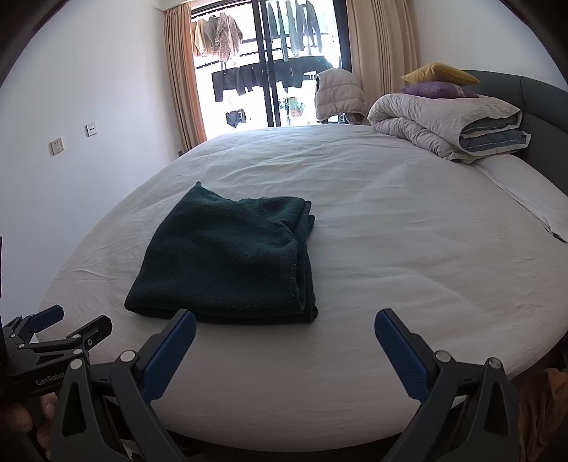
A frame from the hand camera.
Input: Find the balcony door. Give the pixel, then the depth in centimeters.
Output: column 270, row 71, 193.5 cm
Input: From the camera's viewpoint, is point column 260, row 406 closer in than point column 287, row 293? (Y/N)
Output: Y
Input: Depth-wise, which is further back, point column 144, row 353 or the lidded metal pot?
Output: no lidded metal pot visible
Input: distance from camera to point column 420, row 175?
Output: 55.5 cm
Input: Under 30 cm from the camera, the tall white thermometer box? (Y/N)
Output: tall white thermometer box not visible
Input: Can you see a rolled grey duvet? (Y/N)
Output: Y
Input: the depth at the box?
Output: box not visible
